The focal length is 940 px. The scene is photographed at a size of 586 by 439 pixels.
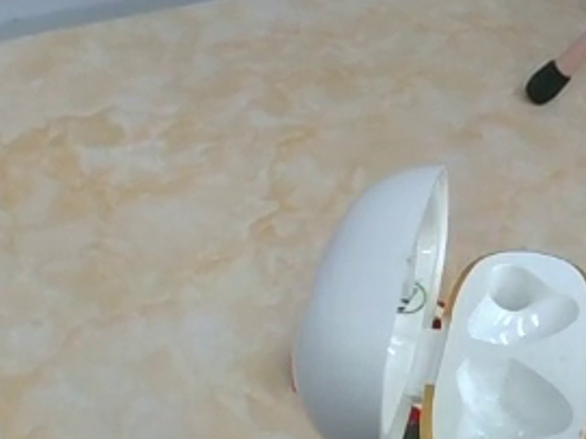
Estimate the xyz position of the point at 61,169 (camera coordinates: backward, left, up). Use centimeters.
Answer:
(-51.2, 11.2, 2.3)

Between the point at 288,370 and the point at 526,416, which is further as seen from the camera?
the point at 288,370

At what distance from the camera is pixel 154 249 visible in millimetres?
483

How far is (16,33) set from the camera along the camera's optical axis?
599 mm

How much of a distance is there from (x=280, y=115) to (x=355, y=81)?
0.059m

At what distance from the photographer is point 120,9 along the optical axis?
62.6 centimetres

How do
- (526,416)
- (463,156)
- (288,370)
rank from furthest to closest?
1. (463,156)
2. (288,370)
3. (526,416)

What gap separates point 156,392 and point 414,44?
0.300 m

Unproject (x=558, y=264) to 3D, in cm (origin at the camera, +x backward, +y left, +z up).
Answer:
(-13.2, -3.8, -0.6)

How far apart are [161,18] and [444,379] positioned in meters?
0.507

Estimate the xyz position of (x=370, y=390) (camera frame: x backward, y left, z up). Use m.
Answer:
(-0.108, -0.009, -0.020)

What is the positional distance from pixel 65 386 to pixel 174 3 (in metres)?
0.295

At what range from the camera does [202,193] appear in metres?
0.511

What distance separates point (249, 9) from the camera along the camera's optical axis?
0.617 metres

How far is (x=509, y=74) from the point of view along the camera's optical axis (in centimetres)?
60.9

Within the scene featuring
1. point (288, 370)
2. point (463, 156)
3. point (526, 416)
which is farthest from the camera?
point (463, 156)

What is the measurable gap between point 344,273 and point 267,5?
1.726 feet

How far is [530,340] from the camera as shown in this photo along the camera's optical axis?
125 mm

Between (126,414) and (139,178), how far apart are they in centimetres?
13.9

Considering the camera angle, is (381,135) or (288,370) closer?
(288,370)

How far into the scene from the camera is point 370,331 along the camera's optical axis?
0.357 ft

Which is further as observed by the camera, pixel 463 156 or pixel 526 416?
pixel 463 156

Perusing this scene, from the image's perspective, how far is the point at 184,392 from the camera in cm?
43.1
